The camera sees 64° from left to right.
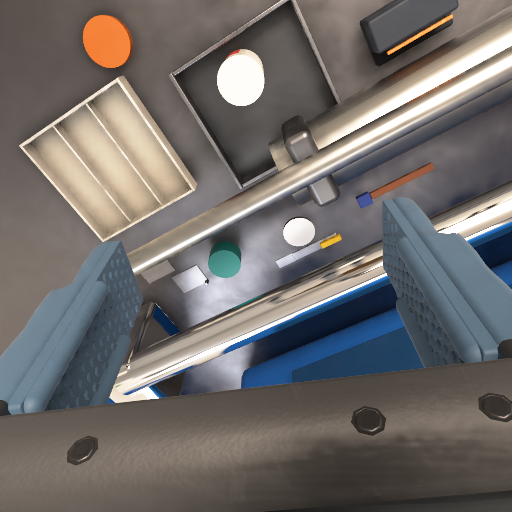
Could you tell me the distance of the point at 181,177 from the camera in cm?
62.0

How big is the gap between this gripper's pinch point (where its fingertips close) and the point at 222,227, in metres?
0.391

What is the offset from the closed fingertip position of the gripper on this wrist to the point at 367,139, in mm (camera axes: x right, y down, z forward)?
(132, -136, 325)

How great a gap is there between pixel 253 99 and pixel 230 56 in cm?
5.3

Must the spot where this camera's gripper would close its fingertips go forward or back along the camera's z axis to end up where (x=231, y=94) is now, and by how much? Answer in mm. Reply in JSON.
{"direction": "forward", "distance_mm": 317}

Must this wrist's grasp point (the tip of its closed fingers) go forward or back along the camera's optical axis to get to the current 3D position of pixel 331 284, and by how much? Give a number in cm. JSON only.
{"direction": "forward", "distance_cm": 36.3}

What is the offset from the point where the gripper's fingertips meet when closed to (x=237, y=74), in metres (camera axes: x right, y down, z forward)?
(-0.020, -0.205, 0.307)

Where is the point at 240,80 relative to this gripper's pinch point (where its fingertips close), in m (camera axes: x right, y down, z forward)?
(-0.017, -0.199, 0.310)

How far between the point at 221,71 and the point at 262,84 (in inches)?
1.90

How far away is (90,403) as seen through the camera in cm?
11.4

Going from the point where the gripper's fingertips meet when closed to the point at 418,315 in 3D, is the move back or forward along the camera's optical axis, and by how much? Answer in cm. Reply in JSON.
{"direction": "back", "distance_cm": 3.6}

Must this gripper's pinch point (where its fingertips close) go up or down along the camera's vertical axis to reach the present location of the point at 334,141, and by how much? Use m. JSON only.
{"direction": "up", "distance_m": 0.140}

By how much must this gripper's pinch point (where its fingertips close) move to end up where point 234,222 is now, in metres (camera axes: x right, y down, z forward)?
(-0.028, -0.043, 0.384)

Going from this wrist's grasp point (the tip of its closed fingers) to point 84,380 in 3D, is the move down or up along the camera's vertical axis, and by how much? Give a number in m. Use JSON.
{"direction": "down", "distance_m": 0.035}

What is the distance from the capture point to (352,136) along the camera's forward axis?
485 mm

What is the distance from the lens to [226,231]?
0.672 metres

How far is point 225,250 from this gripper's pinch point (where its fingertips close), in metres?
0.505

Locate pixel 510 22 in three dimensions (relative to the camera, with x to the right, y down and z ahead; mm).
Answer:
(288, -264, 459)

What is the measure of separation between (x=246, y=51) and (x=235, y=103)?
7.8 cm

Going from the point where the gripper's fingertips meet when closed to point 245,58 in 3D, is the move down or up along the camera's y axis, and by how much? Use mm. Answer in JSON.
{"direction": "up", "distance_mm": 219}
